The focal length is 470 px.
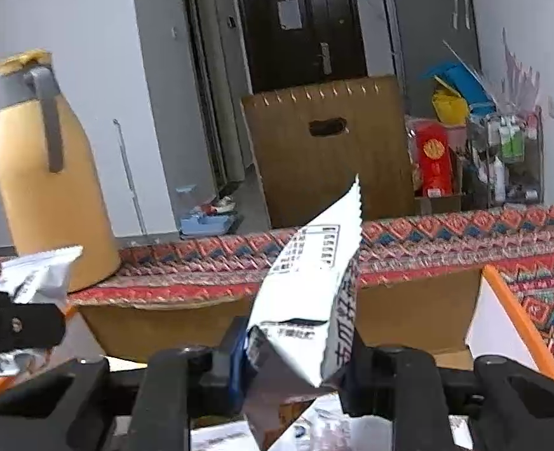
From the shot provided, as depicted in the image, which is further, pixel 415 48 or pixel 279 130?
pixel 415 48

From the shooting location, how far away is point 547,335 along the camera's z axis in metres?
0.320

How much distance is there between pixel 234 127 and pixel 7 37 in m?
2.102

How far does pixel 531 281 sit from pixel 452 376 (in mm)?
373

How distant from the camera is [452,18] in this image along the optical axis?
2.575 m

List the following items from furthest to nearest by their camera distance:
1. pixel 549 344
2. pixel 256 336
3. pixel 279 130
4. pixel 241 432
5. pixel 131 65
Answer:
1. pixel 131 65
2. pixel 279 130
3. pixel 549 344
4. pixel 241 432
5. pixel 256 336

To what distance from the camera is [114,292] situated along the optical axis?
0.541 m

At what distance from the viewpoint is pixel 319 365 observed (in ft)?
0.307

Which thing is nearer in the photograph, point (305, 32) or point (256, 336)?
point (256, 336)

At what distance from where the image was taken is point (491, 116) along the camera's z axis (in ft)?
5.869

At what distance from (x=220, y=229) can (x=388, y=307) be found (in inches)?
101.40

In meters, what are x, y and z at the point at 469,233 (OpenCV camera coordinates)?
(0.226, 0.010, 0.527)

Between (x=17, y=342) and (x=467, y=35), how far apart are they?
3020 millimetres

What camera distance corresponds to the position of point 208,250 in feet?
2.030

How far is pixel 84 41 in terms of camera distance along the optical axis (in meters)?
2.556

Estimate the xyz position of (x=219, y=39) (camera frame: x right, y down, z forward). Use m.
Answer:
(-0.510, -1.621, 3.893)

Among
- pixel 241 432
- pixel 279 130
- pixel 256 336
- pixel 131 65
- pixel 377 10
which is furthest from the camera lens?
pixel 377 10

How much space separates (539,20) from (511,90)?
576mm

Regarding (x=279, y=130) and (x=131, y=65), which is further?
(x=131, y=65)

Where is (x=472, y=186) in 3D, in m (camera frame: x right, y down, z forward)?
(0.846, -0.168, 1.920)

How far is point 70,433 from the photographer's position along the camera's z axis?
6.4cm

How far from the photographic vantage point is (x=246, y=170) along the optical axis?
4.346m

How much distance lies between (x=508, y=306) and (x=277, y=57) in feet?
15.195
